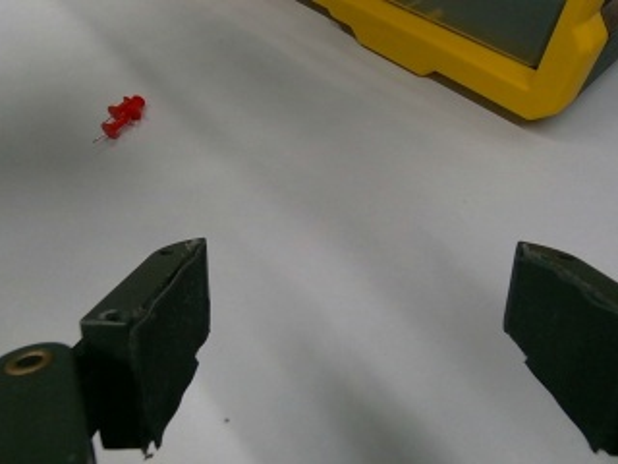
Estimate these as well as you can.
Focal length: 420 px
**Question:** how about the surface at (470, 198), is it farther than 9 centimeters from the camera
Reply YES or NO.
**Answer:** YES

**Question:** which is deeper the surface at (196, 215) or the surface at (584, 354)
**Answer:** the surface at (196, 215)

**Question:** camera to the surface at (28, 24) distance pls
**Answer:** 31.5 centimeters

**Question:** Is the surface at (613, 151) nearer the camera than the surface at (578, 439), or is it the reverse?
**Answer:** the surface at (578, 439)

**Question:** What's the distance from my viewpoint to the surface at (134, 198)?
**Answer:** 20.5 centimeters

**Question:** What's the straight distance from the surface at (578, 439) over to the surface at (584, 354)?
**Answer:** 8.1 centimeters

**Question:** What's the as-the-crow-flies distance from the surface at (196, 215) to the surface at (134, 198)?
**Answer:** 3.5 centimeters

